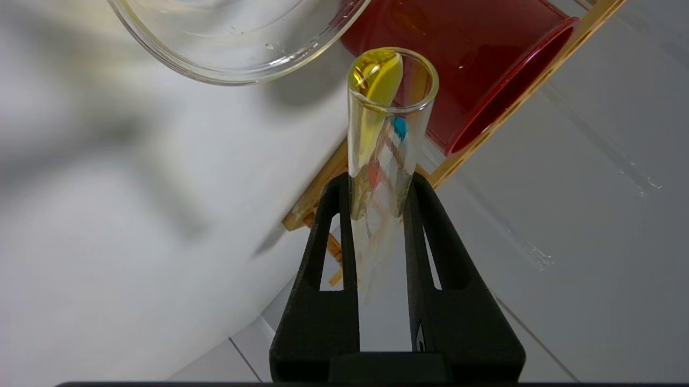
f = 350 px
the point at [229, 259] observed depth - 34.4 centimeters
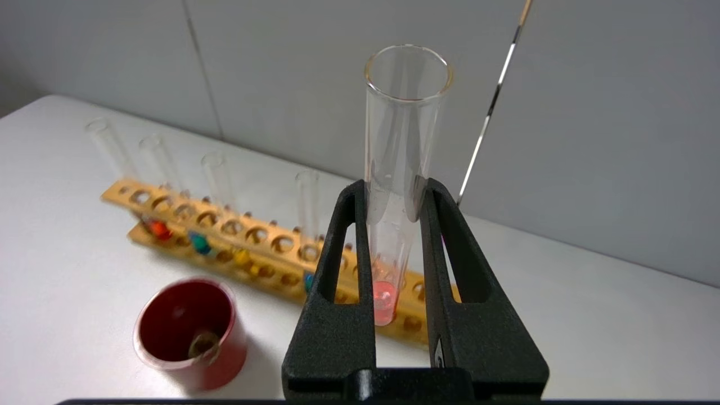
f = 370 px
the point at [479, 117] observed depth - 42.3 centimeters
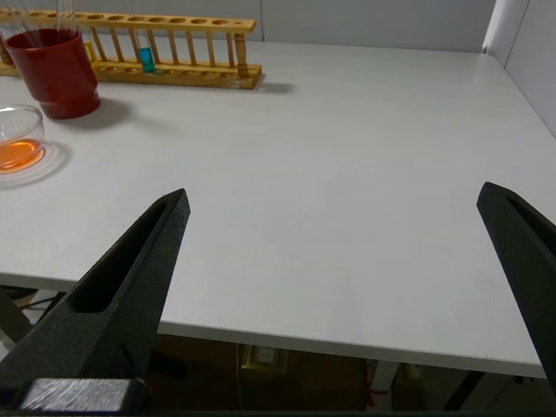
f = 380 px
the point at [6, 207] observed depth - 36.6 centimeters
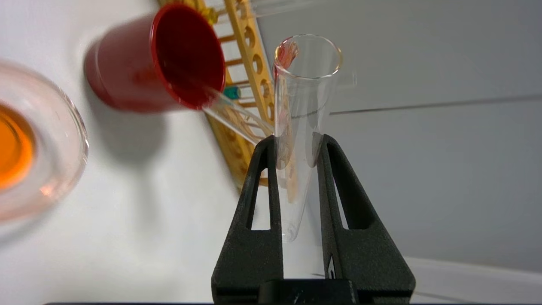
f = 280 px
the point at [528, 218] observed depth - 50.4 centimeters
